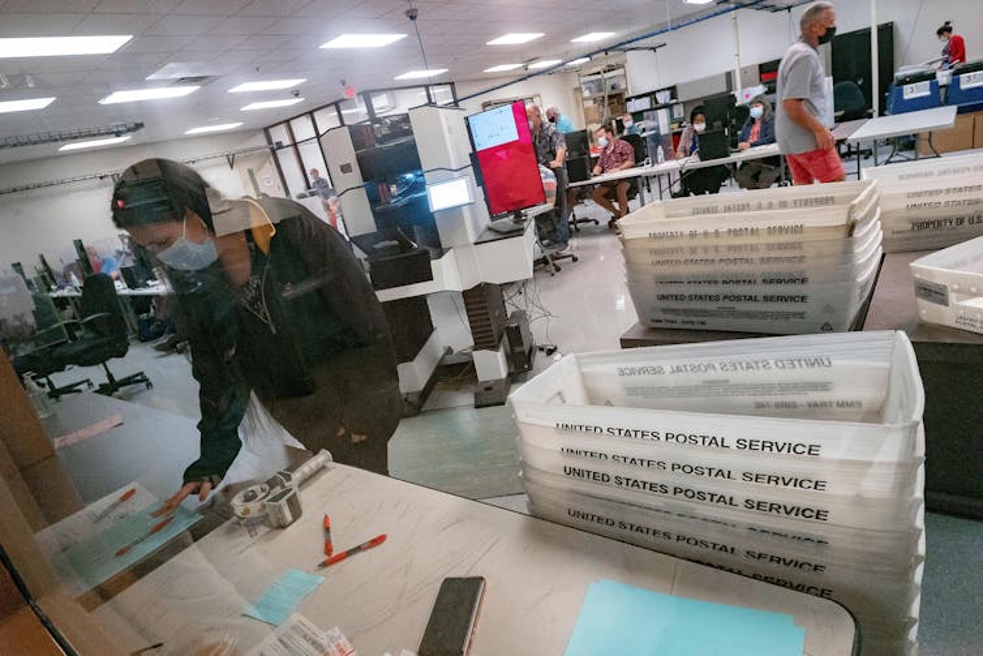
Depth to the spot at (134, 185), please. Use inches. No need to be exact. 31 inches
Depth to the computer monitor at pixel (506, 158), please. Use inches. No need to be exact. 133 inches
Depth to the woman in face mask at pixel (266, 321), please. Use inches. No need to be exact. 53 inches
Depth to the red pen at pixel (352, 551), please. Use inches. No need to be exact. 38 inches
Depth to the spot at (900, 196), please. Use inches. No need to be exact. 58 inches
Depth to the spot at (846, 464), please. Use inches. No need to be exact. 27 inches
